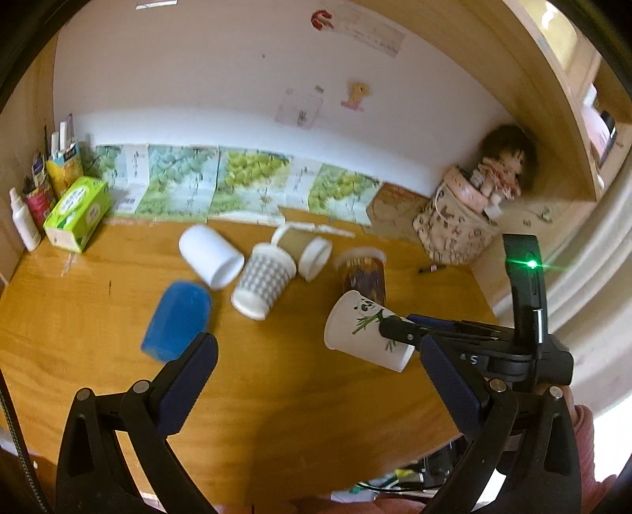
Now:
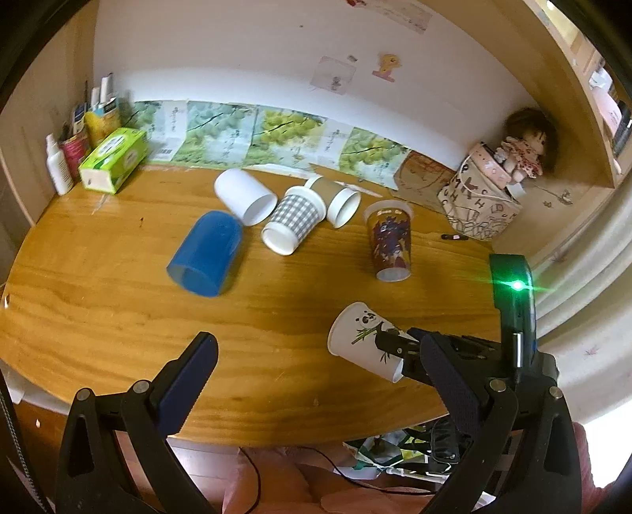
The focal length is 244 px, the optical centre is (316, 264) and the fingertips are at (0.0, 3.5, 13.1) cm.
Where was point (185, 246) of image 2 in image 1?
[157, 317]
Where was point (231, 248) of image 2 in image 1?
[202, 318]
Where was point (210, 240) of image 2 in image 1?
[180, 311]
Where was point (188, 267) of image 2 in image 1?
[162, 340]
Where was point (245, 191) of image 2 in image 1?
[210, 254]
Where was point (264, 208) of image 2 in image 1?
[231, 270]
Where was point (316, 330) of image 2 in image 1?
[296, 393]
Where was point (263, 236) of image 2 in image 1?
[233, 301]
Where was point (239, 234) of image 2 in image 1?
[209, 301]
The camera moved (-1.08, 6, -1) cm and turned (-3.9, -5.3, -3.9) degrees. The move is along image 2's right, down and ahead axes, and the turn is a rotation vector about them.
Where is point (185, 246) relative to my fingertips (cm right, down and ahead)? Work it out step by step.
In image 1: (157, 317)
Lens distortion: too large to triangulate
Estimated depth ≈ 24.6 cm
Right of the camera ≈ -14.7 cm
Down from the camera ≈ -2.1 cm
Offset = (right, down, depth) - fingertips = (-14.7, -2.1, 24.6) - (0.0, 3.5, 13.1) = (-14.7, -5.6, 11.5) cm
If I closed now, would that point be between the fingertips? no
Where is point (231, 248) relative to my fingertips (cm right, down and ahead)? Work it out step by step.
In image 1: (202, 318)
Lens distortion: too large to triangulate
Estimated depth ≈ 28.3 cm
Right of the camera ≈ -10.3 cm
Down from the camera ≈ -1.9 cm
Offset = (right, down, depth) - fingertips = (-10.3, -1.9, 28.3) - (0.0, 3.5, 13.1) = (-10.3, -5.4, 15.2) cm
If I closed now, would that point be between the fingertips? no
